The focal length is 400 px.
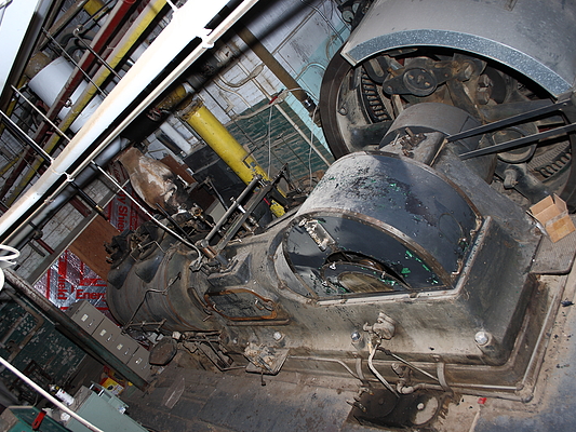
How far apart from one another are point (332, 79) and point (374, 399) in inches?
87.3

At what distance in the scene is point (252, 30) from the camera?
17.2ft

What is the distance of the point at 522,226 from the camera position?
2193 millimetres

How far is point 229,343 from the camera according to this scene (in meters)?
3.46

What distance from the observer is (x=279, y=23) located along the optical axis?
5.28 metres

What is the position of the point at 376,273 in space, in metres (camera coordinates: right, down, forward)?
(0.48, 0.31, 2.18)

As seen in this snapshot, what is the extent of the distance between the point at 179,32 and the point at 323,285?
170 cm

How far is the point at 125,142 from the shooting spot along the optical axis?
5.29 meters

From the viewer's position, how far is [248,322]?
3.11 metres

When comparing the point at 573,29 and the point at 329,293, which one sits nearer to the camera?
the point at 573,29

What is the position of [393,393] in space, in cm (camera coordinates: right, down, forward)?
(60, 102, 231)

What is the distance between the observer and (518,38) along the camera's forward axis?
77.8 inches

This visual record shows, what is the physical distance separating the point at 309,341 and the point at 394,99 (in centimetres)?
189

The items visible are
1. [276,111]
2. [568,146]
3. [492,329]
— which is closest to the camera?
[492,329]

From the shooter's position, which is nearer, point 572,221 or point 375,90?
point 572,221

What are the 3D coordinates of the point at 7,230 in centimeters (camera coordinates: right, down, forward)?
(-157, 8, 219)

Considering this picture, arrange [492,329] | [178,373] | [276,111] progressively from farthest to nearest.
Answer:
[276,111] > [178,373] > [492,329]

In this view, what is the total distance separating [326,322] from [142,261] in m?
2.67

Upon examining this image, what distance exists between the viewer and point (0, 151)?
23.2ft

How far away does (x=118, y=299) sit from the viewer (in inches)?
200

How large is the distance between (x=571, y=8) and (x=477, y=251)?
4.30 feet

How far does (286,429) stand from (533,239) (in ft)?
6.17

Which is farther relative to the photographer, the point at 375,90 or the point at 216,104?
the point at 216,104
